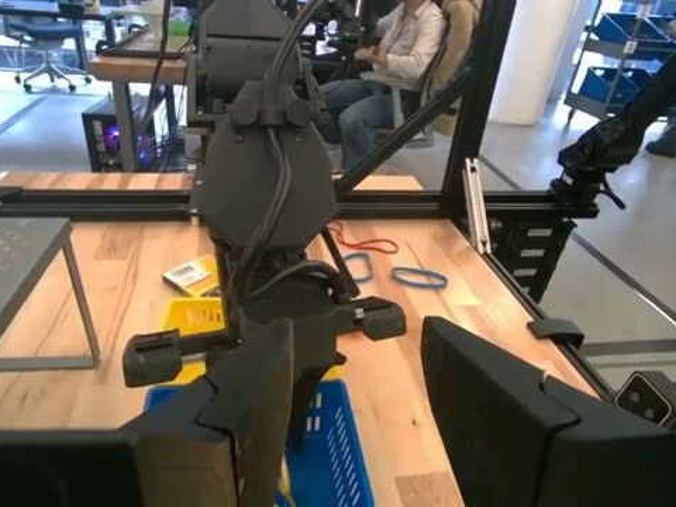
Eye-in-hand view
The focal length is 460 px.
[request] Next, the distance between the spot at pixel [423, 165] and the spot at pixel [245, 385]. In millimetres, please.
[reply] 2647
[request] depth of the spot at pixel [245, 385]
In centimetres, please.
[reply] 7.0
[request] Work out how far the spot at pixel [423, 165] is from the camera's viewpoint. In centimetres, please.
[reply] 261.7
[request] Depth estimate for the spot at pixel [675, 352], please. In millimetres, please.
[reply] 1882
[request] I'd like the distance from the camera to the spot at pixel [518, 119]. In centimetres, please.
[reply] 401.7
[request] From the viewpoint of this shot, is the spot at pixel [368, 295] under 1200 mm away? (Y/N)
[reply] Y.
